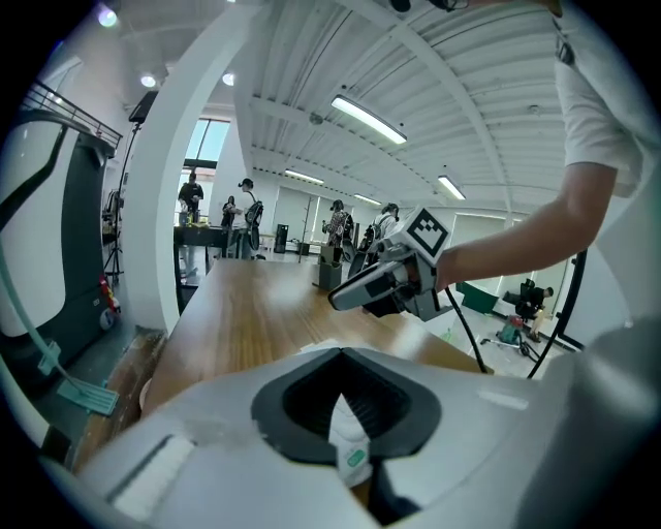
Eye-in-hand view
Operator: Which of these is closer to the viewer: the spot at (404,277) or the spot at (349,180)? Tell me briefly.
Robot: The spot at (404,277), it seems.
Operator: The spot at (218,146) further away than the spot at (285,348)? Answer yes or no.
Robot: yes
Operator: Depth check: which is nearer the camera, the spot at (229,164) or the spot at (245,358)? Answer in a sentence.
Robot: The spot at (245,358) is closer to the camera.
Operator: Depth to the spot at (256,154), please. In feet, please. Answer in a sentence.
Robot: The camera is 11.2 feet from the spot at (256,154).
